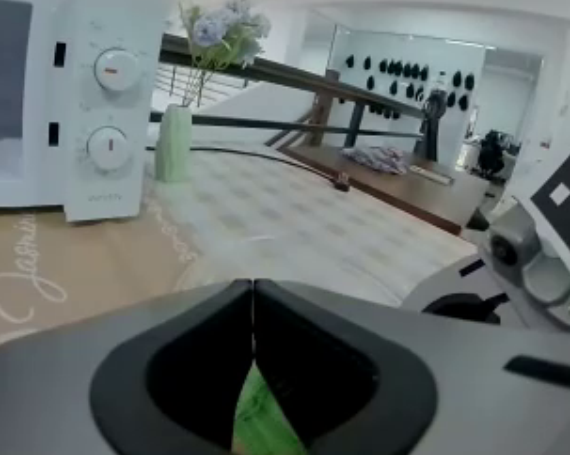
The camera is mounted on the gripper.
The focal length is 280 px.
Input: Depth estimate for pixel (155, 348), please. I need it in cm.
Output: 6.8
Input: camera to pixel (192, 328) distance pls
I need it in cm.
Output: 7.9
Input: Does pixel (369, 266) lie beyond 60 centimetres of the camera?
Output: no
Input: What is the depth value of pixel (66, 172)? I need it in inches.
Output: 8.8
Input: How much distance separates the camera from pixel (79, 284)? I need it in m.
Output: 0.215
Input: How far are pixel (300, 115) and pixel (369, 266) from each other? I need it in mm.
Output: 3283
